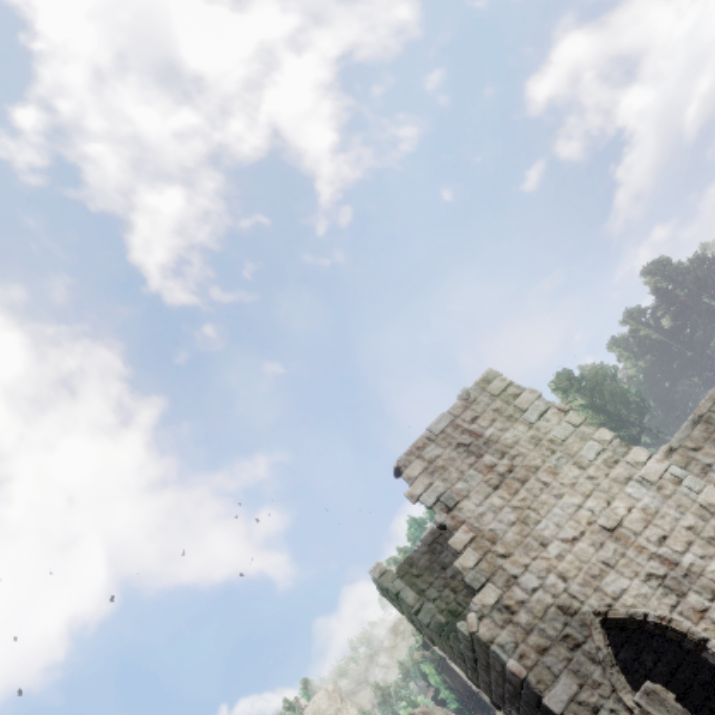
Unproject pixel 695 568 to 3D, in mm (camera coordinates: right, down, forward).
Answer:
(6904, 4389, 11599)

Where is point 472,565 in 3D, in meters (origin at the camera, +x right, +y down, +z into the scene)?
(2.58, 4.74, 12.37)

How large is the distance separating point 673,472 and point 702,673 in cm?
641

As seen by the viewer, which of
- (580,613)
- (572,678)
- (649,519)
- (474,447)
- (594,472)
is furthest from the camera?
(474,447)

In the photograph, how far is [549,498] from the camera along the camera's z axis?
13.2 m

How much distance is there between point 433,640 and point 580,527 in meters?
6.69

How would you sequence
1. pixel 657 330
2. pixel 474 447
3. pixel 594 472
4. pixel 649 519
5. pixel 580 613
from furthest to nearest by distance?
pixel 657 330, pixel 474 447, pixel 594 472, pixel 649 519, pixel 580 613

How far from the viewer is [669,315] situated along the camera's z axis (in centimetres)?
6342

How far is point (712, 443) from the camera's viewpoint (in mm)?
14504

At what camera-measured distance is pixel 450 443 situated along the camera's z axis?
1465 centimetres

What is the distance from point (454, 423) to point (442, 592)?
246 inches

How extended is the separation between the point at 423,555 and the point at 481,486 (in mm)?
5930

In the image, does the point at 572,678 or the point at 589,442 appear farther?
the point at 589,442

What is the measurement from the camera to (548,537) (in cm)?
1255

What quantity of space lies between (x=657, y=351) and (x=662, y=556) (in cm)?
6011

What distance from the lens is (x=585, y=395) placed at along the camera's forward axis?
50.1 metres

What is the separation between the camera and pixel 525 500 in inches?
521

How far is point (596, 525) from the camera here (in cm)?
1253

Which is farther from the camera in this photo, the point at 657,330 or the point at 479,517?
the point at 657,330

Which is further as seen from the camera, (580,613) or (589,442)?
(589,442)

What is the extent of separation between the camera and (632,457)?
13393 millimetres

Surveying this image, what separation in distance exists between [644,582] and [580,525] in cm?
159

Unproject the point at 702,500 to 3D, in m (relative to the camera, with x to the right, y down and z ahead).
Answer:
(7.50, 3.18, 12.44)
